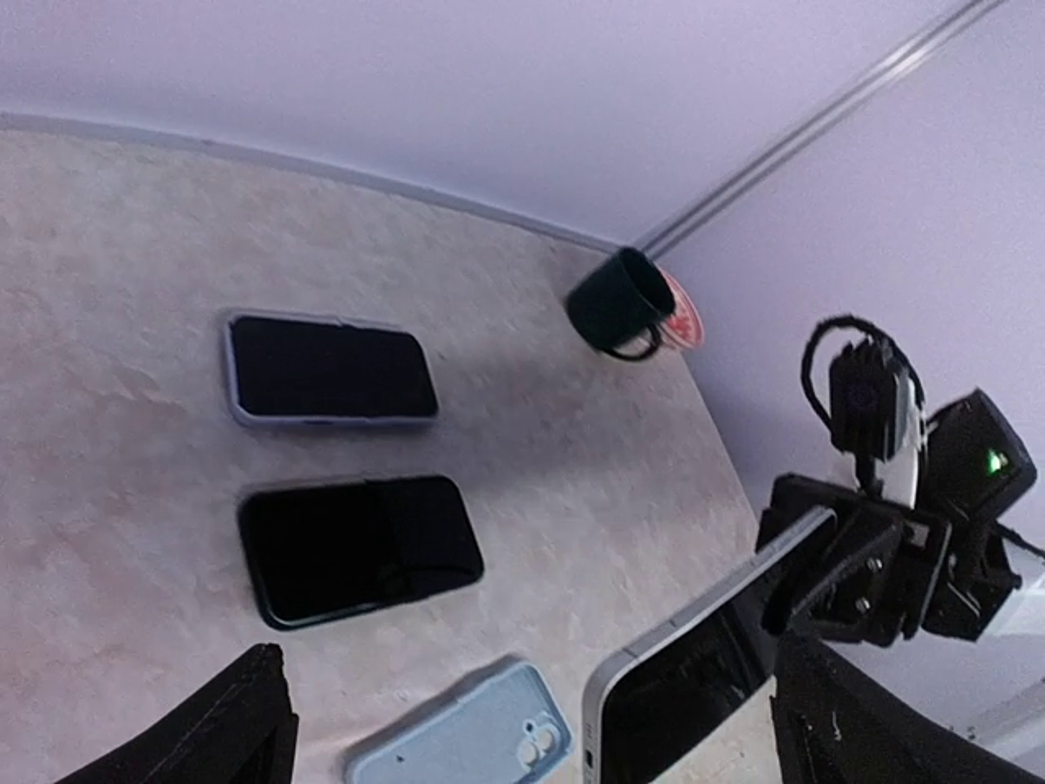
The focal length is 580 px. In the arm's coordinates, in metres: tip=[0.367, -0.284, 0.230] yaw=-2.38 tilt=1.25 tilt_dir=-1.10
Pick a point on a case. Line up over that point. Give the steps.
Case: pixel (495, 730)
Going straight down, the gripper lands at: (234, 723)
Offset right in the image ~ 0.160 m
Offset up in the image ~ 0.019 m
Image right, in the arm's axes = (cos(yaw), sin(yaw)) = (cos(-2.38), sin(-2.38)) = (-0.724, -0.690)
Image up, in the arm's axes = (-sin(yaw), cos(yaw)) = (0.690, -0.724)
Move = offset right * image right + offset up * image up = 0.160 * (-0.724, -0.690) + 0.019 * (0.690, -0.724) = (-0.103, -0.124) m
Goal = tip + move = (0.367, -0.284) + (-0.103, -0.124) = (0.264, -0.408) m
Distance to move = sqrt((-0.103)**2 + (-0.124)**2) = 0.161 m
Lined up before moving (within 0.02 m)? 0.161 >= 0.02, so no
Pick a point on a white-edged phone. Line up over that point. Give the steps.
White-edged phone: pixel (676, 681)
Going straight down, the gripper lands at: (234, 723)
Offset right in the image ~ 0.083 m
Offset up in the image ~ 0.010 m
Image right, in the arm's axes = (cos(yaw), sin(yaw)) = (cos(-2.38), sin(-2.38)) = (-0.724, -0.690)
Image up, in the arm's axes = (-sin(yaw), cos(yaw)) = (0.690, -0.724)
Move = offset right * image right + offset up * image up = 0.083 * (-0.724, -0.690) + 0.010 * (0.690, -0.724) = (-0.053, -0.065) m
Goal = tip + move = (0.367, -0.284) + (-0.053, -0.065) = (0.314, -0.349) m
Distance to move = sqrt((-0.053)**2 + (-0.065)**2) = 0.084 m
Lined up before moving (within 0.02 m)? 0.084 >= 0.02, so no
